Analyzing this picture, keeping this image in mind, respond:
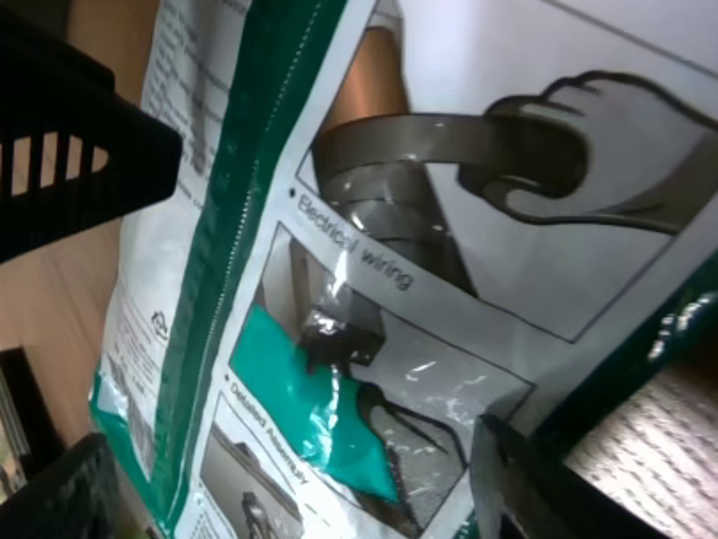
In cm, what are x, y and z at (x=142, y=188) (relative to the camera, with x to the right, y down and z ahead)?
(-4.5, -1.7, 11.5)

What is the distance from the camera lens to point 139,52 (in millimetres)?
233

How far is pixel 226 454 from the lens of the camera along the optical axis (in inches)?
5.22

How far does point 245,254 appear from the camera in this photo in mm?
111

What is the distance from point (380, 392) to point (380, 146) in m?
0.040

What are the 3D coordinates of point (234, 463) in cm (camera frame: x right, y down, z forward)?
(-2.9, 4.5, 13.0)

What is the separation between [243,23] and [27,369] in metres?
0.445

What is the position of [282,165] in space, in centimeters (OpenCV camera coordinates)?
(-1.3, -1.8, 9.9)

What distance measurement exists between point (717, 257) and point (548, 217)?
1.9 cm

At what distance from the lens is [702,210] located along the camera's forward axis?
0.236 ft

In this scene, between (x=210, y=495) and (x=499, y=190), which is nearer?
(x=499, y=190)

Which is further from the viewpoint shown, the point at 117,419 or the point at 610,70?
the point at 117,419

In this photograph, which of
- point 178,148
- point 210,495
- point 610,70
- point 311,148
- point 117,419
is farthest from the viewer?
point 117,419

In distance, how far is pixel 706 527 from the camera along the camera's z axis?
0.107m

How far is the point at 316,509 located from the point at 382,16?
88 mm

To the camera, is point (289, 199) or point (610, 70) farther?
point (289, 199)

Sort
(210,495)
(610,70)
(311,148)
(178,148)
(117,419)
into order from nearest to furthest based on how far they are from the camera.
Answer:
1. (610,70)
2. (311,148)
3. (178,148)
4. (210,495)
5. (117,419)

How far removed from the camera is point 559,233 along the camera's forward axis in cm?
7.8

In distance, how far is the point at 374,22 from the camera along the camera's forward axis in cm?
8.4

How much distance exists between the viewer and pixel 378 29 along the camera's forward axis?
83 millimetres

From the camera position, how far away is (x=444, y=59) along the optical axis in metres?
0.079

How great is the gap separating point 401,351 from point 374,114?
0.037 metres

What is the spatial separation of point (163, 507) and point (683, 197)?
0.174 metres
